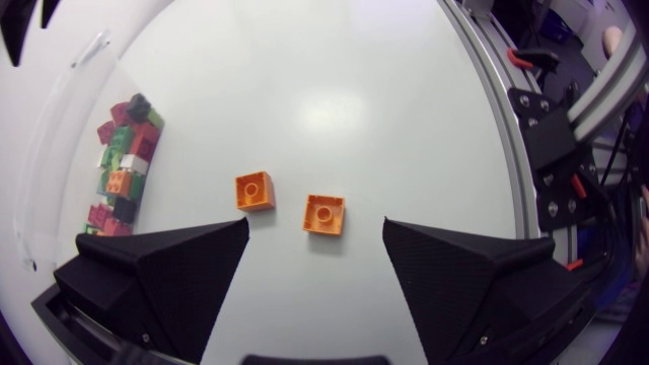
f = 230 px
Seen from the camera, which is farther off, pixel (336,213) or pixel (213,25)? pixel (213,25)
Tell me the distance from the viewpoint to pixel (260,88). approx. 11.2 inches
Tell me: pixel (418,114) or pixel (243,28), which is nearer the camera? pixel (418,114)
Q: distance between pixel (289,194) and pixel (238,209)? approx. 2.0 inches
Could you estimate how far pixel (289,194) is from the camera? approx. 8.8 inches
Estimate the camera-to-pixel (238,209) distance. approx. 8.1 inches
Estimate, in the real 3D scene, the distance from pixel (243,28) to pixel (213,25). approx. 4.1 inches
